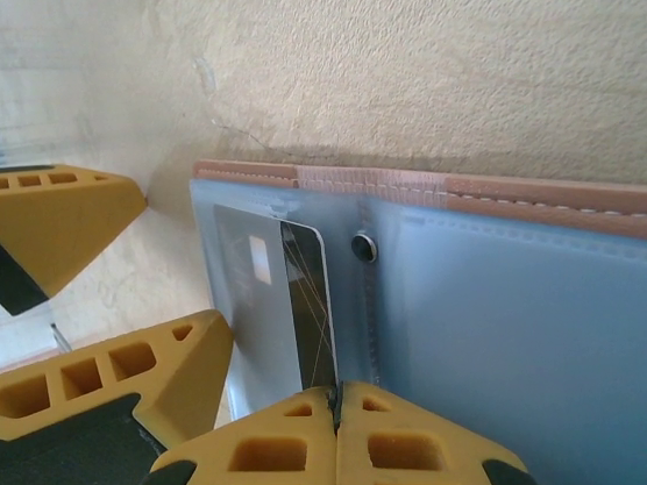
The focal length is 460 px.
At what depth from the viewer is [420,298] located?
8.9 cm

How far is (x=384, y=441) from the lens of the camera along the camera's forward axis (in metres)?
0.071

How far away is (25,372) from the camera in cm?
10.9

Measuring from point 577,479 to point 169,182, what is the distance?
0.162 metres

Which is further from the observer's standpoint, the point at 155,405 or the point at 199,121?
the point at 199,121

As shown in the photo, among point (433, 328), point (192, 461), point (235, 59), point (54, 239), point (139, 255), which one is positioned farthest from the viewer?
point (139, 255)

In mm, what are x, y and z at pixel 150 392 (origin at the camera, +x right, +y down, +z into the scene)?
(-40, 35, 108)

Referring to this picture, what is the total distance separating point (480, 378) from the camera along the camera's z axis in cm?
8.2

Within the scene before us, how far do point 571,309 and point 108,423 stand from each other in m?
0.094

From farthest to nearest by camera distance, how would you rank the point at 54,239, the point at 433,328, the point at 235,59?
the point at 54,239, the point at 235,59, the point at 433,328

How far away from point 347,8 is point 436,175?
0.038 m

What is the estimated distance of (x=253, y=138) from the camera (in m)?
0.127

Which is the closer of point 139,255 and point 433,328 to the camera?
point 433,328

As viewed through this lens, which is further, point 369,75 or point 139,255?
point 139,255

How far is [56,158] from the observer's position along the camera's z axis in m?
0.336

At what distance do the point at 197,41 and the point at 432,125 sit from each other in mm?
88

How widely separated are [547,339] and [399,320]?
0.031m

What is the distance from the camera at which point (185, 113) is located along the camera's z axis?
15.5 cm

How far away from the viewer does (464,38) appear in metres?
0.072

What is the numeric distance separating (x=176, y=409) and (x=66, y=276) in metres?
0.124

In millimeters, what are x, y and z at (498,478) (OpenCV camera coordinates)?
(23, 30, 58)

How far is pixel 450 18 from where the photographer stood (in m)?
0.072

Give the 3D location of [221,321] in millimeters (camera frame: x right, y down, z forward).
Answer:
(-30, 23, 137)
